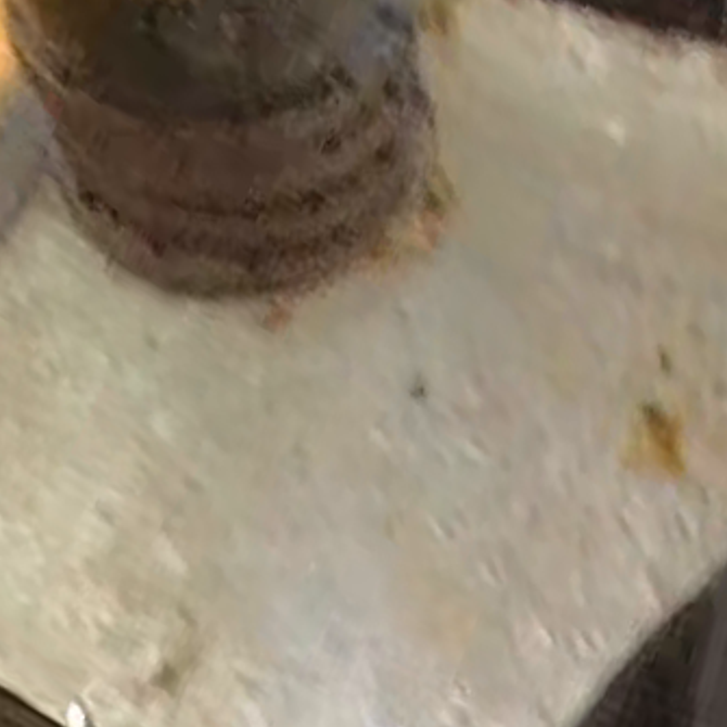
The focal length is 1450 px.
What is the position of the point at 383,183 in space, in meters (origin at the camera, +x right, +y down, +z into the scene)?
(0.015, -0.130, 1.057)

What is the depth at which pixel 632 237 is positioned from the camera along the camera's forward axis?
3.803 ft

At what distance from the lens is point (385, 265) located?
42.87 inches

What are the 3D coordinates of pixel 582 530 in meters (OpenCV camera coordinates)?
(0.148, 0.113, 0.972)

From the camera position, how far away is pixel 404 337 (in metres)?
1.052

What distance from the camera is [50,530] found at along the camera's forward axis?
0.931 m

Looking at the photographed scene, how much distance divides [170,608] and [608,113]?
0.552 metres

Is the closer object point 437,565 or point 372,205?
point 437,565

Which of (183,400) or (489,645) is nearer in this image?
(489,645)

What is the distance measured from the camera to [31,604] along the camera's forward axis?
0.894 meters

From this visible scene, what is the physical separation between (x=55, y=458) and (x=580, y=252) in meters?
0.434

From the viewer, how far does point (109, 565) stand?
0.916m

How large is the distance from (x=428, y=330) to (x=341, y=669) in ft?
0.909

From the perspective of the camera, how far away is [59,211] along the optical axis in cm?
107.1

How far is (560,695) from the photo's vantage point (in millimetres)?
889

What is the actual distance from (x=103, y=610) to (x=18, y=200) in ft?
1.071

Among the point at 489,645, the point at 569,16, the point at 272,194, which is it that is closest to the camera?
the point at 489,645

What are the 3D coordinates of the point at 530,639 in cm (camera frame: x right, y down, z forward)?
(10.6, 17.5, 91.1)

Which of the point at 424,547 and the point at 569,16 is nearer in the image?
the point at 424,547

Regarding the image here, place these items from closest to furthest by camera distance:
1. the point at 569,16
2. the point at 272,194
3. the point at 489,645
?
the point at 489,645, the point at 272,194, the point at 569,16

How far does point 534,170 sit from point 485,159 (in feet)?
0.135

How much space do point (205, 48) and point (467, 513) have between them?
0.342 metres

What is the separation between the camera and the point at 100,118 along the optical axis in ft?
3.123
